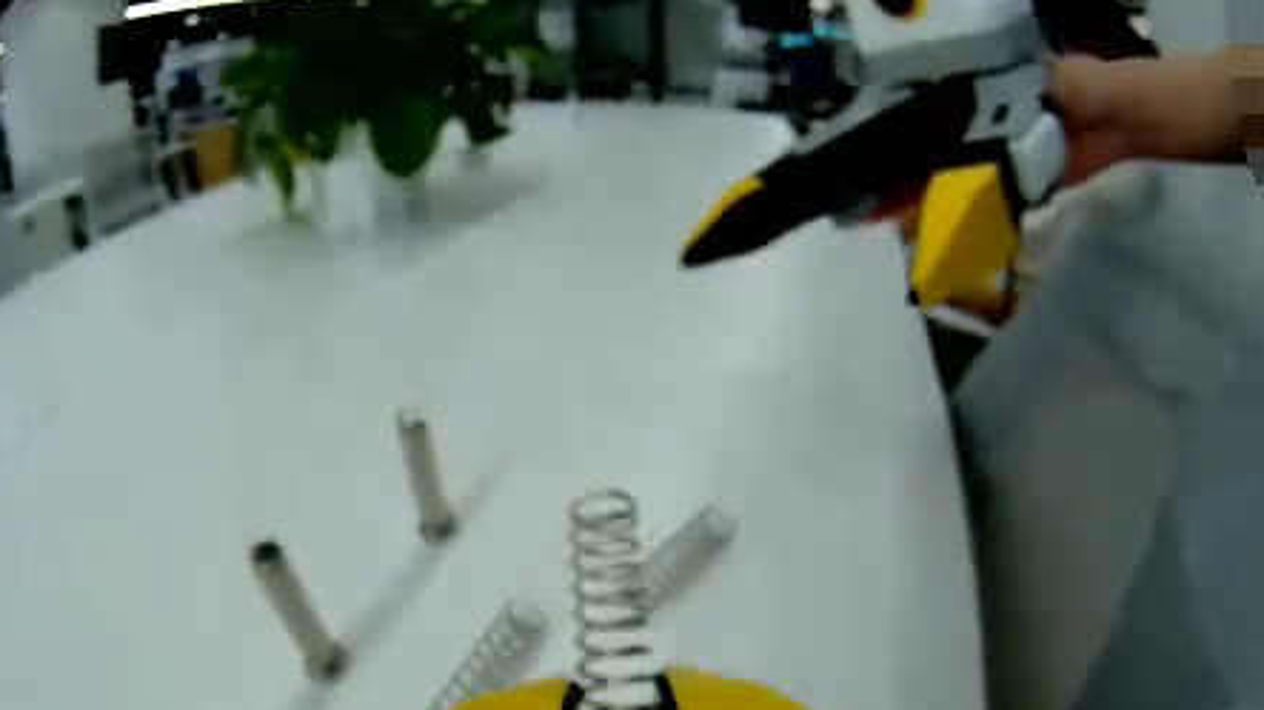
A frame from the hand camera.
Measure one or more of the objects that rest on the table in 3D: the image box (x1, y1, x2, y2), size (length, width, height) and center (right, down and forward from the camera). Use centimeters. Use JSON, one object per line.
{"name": "metal bolt", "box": [251, 542, 348, 681], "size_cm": [1.5, 0.9, 5.8], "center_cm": [-10.3, 8.3, 15.7]}

